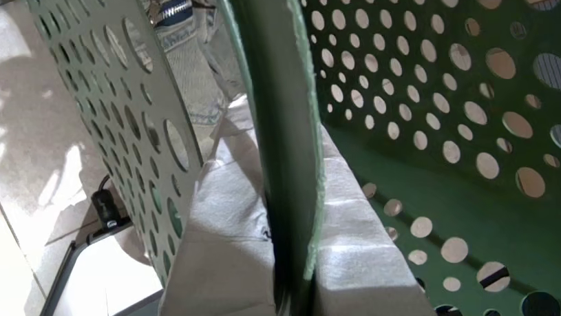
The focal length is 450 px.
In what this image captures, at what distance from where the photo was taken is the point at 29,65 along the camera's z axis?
71.1 centimetres

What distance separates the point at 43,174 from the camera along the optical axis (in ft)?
2.363

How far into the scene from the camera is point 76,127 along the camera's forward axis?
742 mm

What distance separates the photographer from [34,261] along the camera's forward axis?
714mm

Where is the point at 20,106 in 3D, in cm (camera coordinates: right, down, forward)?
(-44.0, -8.7, 70.6)

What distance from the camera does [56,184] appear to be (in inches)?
28.70

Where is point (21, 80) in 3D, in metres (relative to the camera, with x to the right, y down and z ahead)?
(-0.440, -0.131, 0.706)

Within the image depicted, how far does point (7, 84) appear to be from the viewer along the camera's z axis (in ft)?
2.284

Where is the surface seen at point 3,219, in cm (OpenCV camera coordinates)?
(-45.8, 10.2, 69.2)

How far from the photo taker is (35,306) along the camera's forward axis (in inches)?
28.04

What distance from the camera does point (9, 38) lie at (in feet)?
2.292

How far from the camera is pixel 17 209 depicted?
70.2 centimetres
